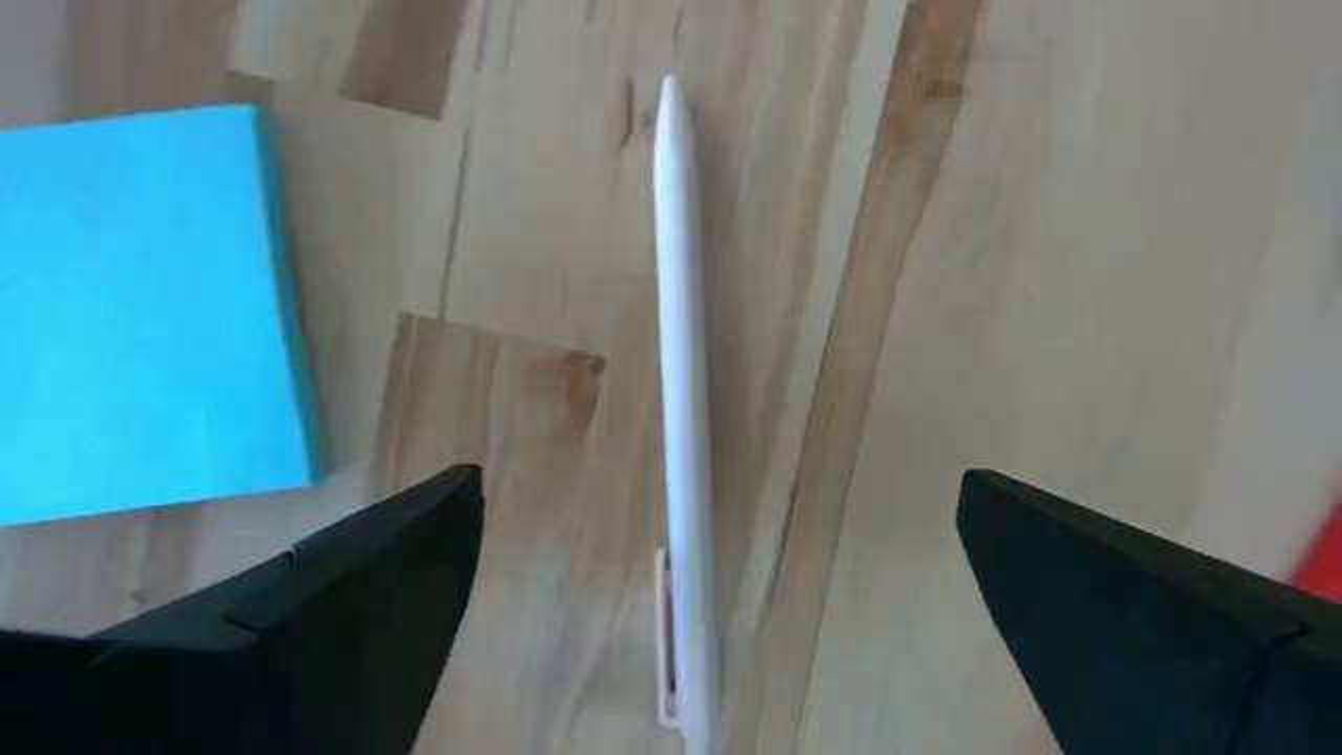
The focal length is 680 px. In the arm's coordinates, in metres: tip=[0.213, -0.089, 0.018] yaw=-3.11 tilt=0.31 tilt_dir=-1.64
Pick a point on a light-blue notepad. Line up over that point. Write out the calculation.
Light-blue notepad: pixel (143, 315)
Where the gripper would land: (720, 470)
Offset right in the image ≈ -0.111 m
Offset up in the image ≈ 0.032 m
Image right, in the arm's axes = (cos(yaw), sin(yaw)) = (cos(-3.11), sin(-3.11)) = (-1.000, -0.032)
Image up, in the arm's axes = (-sin(yaw), cos(yaw)) = (0.032, -1.000)
Move = offset right * image right + offset up * image up = -0.111 * (-1.000, -0.032) + 0.032 * (0.032, -1.000) = (0.112, -0.028) m
Target = tip + move = (0.213, -0.089) + (0.112, -0.028) = (0.325, -0.117) m
Distance to move = sqrt(0.112^2 + (-0.028)^2) = 0.115 m
Lined up already (within 0.02 m)? 0.115 >= 0.02, so no
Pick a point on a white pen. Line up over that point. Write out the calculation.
White pen: pixel (682, 399)
Where the gripper would land: (720, 470)
Offset right in the image ≈ -0.008 m
Offset up in the image ≈ 0.015 m
Image right, in the arm's axes = (cos(yaw), sin(yaw)) = (cos(-3.11), sin(-3.11)) = (-1.000, -0.032)
Image up, in the arm's axes = (-sin(yaw), cos(yaw)) = (0.032, -1.000)
Move = offset right * image right + offset up * image up = -0.008 * (-1.000, -0.032) + 0.015 * (0.032, -1.000) = (0.008, -0.015) m
Target = tip + move = (0.213, -0.089) + (0.008, -0.015) = (0.221, -0.104) m
Distance to move = sqrt(0.008^2 + (-0.015)^2) = 0.017 m
Lined up already (within 0.02 m)? 0.017 < 0.02, so yes
